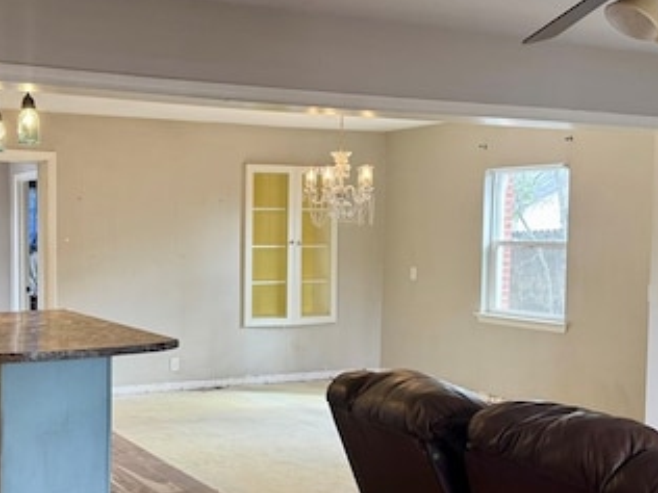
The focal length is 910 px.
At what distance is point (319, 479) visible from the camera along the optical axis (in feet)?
17.0

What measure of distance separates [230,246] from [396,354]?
6.42 feet

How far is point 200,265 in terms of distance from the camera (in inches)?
315

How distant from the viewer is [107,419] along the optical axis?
12.5 feet

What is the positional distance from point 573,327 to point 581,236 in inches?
26.5

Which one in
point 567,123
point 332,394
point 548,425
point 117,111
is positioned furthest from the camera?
point 117,111

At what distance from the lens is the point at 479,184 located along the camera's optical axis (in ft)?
25.4

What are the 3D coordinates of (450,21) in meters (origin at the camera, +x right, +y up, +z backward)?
(0.55, 1.04, -4.35)

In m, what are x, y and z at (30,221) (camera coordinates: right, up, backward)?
(-2.96, 0.25, -8.73)

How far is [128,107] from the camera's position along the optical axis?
700 cm

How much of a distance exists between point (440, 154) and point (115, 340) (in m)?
4.98

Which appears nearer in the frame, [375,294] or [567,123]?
[567,123]

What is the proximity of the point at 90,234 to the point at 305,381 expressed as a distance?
2474 mm

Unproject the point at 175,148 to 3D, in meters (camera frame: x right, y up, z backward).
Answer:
(-1.34, 0.85, -7.84)

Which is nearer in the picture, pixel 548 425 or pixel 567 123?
pixel 548 425

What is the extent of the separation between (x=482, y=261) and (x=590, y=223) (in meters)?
1.17

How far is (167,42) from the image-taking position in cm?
375

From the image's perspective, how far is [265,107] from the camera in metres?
4.11

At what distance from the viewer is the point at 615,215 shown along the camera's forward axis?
21.5 ft

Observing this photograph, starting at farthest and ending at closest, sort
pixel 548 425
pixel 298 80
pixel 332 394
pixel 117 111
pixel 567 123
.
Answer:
pixel 117 111 → pixel 567 123 → pixel 298 80 → pixel 332 394 → pixel 548 425

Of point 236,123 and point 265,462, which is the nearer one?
point 265,462

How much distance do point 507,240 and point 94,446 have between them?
4590mm

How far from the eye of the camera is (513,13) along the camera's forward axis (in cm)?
421
